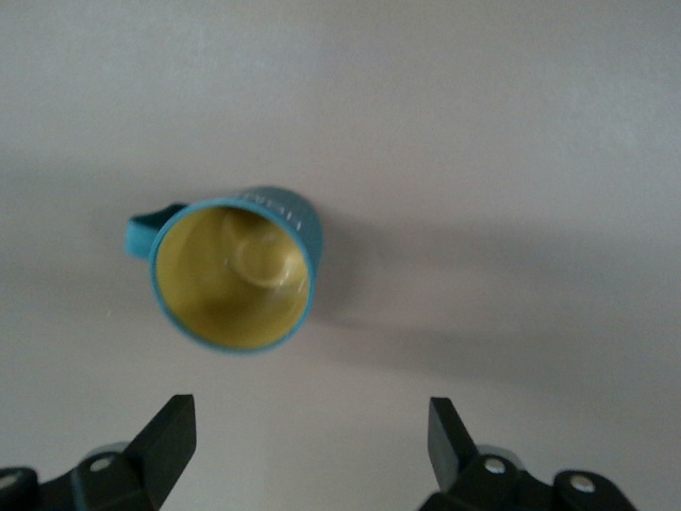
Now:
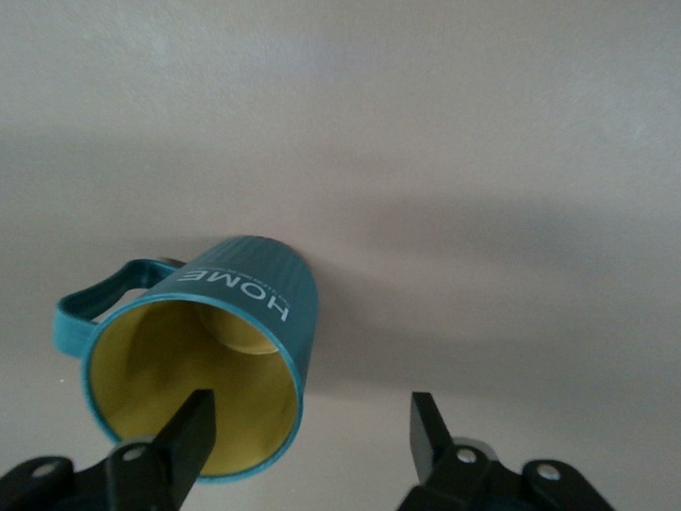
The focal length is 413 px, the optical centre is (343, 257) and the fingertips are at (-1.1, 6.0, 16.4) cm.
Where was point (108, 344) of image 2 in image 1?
[169, 243]
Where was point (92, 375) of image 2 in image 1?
[156, 269]
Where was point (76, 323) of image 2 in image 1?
[145, 228]
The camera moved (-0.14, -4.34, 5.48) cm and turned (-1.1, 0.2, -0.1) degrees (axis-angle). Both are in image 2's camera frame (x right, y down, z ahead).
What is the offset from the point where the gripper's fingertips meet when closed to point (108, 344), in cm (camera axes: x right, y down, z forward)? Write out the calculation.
Same point in image 1: (169, 243)
Lens distortion: small
Without the rotation = (169, 243) rotated by (1.1, -0.2, 0.1) degrees = (167, 235)
Parallax in y = 235 − 344 = -109 px
Pixels from centre = 235 − 257 = -22 px
Depth = (focal length × move down − pixels from centre × move ahead) ÷ parallax = (413 × (-4.34) − (-22) × 5.48) ÷ (-109) = (-1792.42 − (-120.56)) ÷ (-109) = -1671.86 ÷ (-109) = 15.3 cm
Right of the camera = (x − centre x) × depth ÷ focal length = (108 − 343) × 15.3 ÷ 413 = -8.7 cm
Down from the camera = (y − centre y) × depth ÷ focal length = (344 − 257) × 15.3 ÷ 413 = 3.2 cm
From the fingertips = (right, down, depth) − fingertips = (-8.7, 3.2, 15.3) − (-1.1, 6.0, 16.4) = (-7.6, -2.8, -1.1) cm
Between the fingers? no
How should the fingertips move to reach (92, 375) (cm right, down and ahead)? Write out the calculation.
Same point in image 1: (156, 269)
Lens distortion: small
Without the rotation = (156, 269) rotated by (1.1, -0.2, 0.1) degrees = (154, 261)
Parallax in y = 261 − 375 = -114 px
Pixels from centre = 261 − 257 = 4 px
Depth = (focal length × move down − pixels from centre × move ahead) ÷ parallax = (413 × (-4.34) − 4 × 5.48) ÷ (-114) = (-1792.42 − 21.92) ÷ (-114) = -1814.34 ÷ (-114) = 15.9 cm
Right of the camera = (x − centre x) × depth ÷ focal length = (92 − 343) × 15.9 ÷ 413 = -9.7 cm
Down from the camera = (y − centre y) × depth ÷ focal length = (375 − 257) × 15.9 ÷ 413 = 4.5 cm
From the fingertips = (right, down, depth) − fingertips = (-9.7, 4.5, 15.9) − (-1.1, 6.0, 16.4) = (-8.6, -1.5, -0.5) cm
Between the fingers? no
